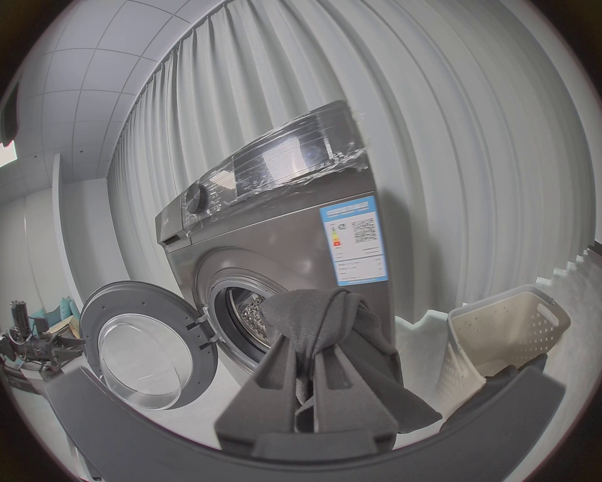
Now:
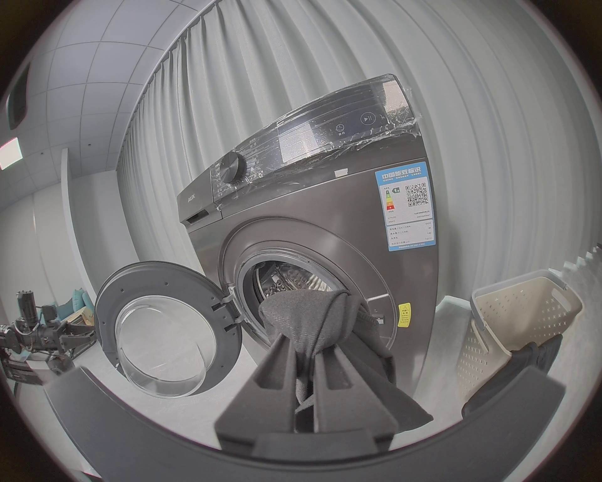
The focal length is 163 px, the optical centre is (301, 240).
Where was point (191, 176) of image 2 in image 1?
[175, 189]
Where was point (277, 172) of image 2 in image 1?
[232, 206]
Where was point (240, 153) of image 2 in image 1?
[203, 185]
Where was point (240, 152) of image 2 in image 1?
[203, 183]
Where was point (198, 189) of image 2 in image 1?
[170, 214]
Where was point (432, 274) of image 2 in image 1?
[386, 308]
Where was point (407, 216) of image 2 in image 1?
[355, 253]
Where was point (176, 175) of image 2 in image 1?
[162, 188]
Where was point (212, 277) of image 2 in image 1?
[187, 298]
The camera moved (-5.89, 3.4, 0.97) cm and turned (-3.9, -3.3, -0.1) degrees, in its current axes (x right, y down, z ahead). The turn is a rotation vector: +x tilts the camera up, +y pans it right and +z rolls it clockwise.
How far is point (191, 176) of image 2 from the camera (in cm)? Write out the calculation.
Same point in image 1: (175, 189)
Lens distortion: too large to triangulate
Depth ≈ 105.6 cm
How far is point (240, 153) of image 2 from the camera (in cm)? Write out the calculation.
Same point in image 1: (203, 185)
Lens distortion: too large to triangulate
Depth ≈ 27.2 cm
